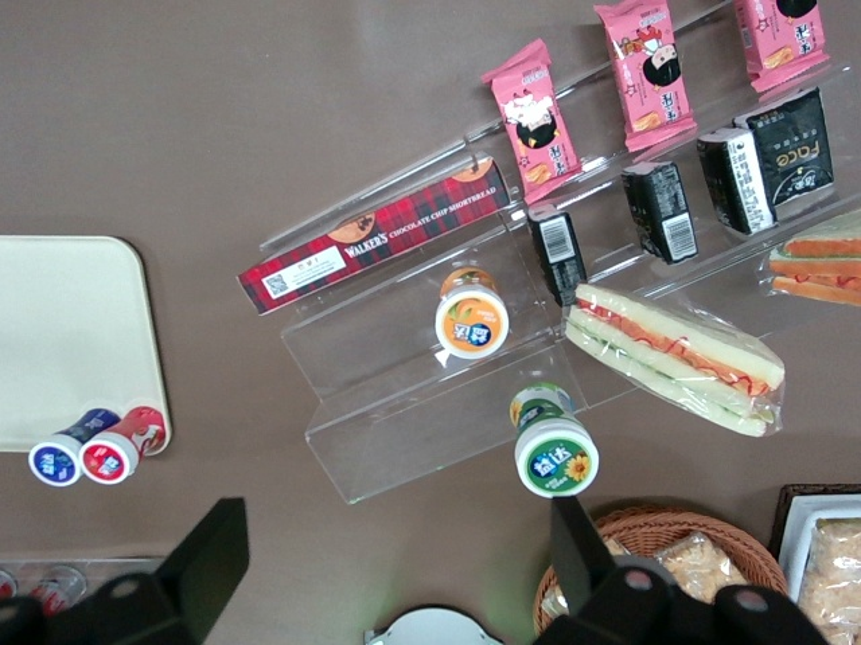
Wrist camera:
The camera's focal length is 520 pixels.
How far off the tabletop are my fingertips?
Around 41.1 cm
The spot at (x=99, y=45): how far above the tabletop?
Around 0.0 cm
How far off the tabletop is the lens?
Around 54.2 cm
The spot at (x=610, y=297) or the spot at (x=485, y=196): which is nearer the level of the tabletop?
The spot at (x=485, y=196)
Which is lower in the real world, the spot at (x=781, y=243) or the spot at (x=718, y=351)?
The spot at (x=781, y=243)
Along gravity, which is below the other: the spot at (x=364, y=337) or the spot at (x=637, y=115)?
The spot at (x=364, y=337)
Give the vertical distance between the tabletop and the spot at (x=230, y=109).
Around 0.0 cm
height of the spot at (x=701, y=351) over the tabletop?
Around 22.7 cm
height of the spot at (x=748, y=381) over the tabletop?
Around 24.9 cm
